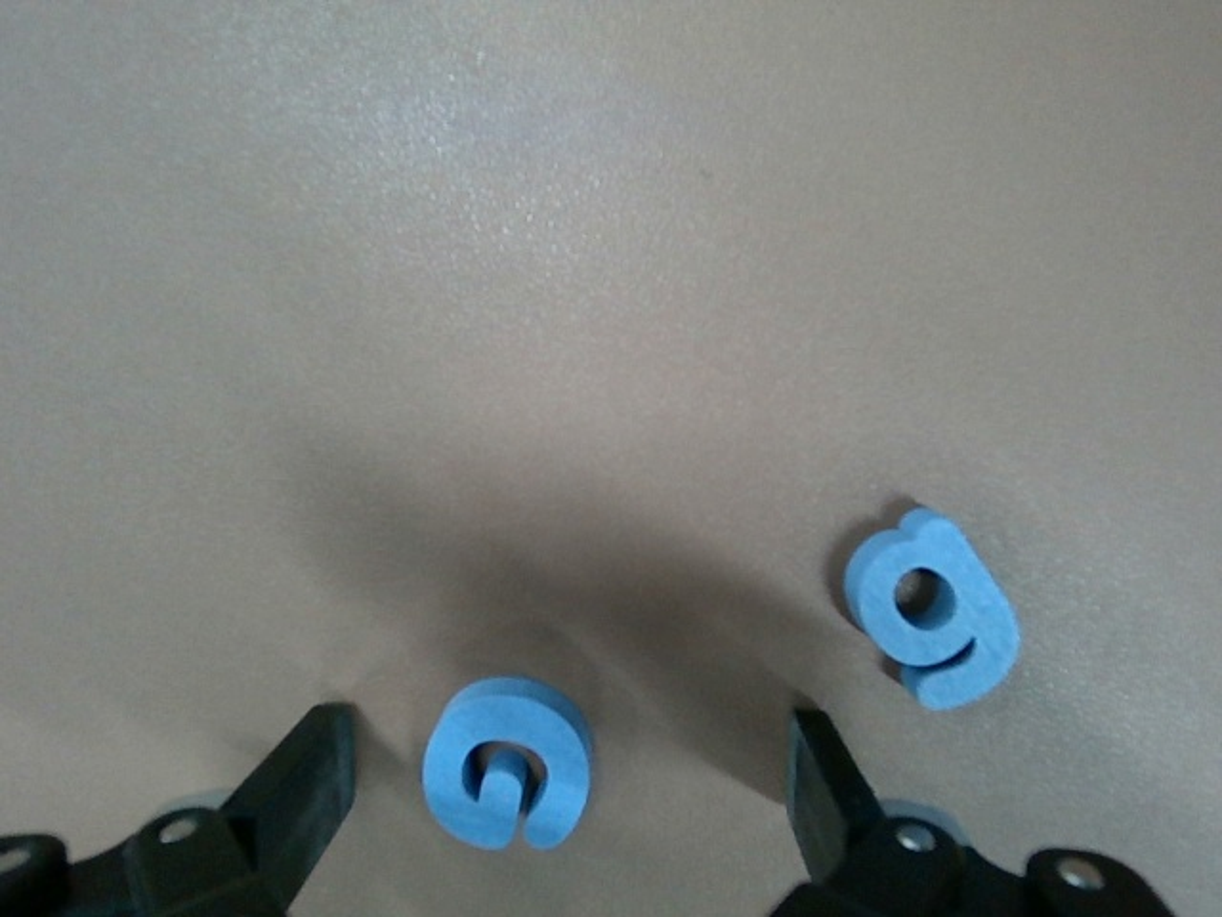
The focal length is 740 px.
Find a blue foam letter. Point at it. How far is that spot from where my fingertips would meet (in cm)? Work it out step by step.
Where the fingertips would meet: pixel (570, 746), depth ≈ 16.4 cm
Blue foam letter: pixel (478, 807), depth ≈ 13.9 cm
Forward = object depth - fingertip depth = 13.9 - 16.4 = -2.5 cm
Right of the fingertips ≈ -1.6 cm
Down from the fingertips ≈ 0.2 cm
Distance = √(forward² + right² + down²) = √((-2.5)² + (-1.6)² + 0.2²) = 3.0 cm
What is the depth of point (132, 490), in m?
0.141
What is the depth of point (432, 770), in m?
0.139
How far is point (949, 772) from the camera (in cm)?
14.4
